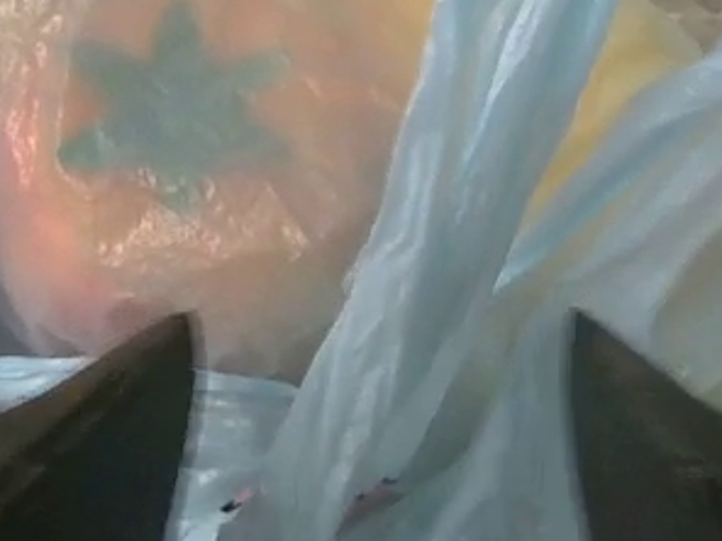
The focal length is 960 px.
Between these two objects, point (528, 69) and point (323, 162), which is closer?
point (528, 69)

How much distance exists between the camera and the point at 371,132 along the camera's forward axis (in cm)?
18.8

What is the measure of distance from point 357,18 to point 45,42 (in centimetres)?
6.1

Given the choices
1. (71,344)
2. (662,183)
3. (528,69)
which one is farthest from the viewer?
(71,344)

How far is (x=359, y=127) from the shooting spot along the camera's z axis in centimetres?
18.8

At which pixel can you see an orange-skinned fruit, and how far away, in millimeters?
(176,162), 182 millimeters

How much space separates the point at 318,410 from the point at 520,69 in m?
0.05

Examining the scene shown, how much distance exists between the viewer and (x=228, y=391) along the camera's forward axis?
167 millimetres

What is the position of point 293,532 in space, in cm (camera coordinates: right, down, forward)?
(-0.9, 3.6, 13.4)

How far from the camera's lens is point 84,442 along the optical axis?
103 mm

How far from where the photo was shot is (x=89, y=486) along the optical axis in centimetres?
10.6

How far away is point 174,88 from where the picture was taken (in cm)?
18.5

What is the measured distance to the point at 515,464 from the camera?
15.5 centimetres

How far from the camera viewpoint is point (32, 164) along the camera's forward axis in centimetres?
18.1

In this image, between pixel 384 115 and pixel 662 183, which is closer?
pixel 662 183

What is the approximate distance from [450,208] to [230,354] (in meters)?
0.07

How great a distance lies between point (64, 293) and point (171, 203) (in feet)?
0.08

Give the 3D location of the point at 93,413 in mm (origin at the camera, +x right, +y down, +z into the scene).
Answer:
(-29, 15, 106)
